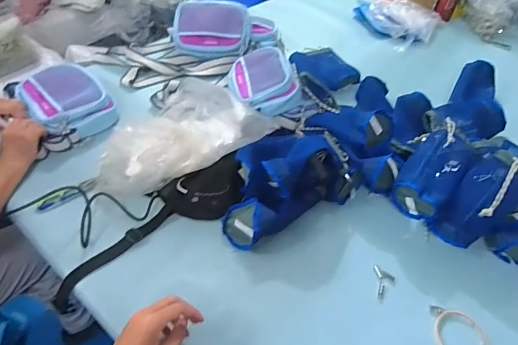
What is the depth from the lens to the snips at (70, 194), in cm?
72.6
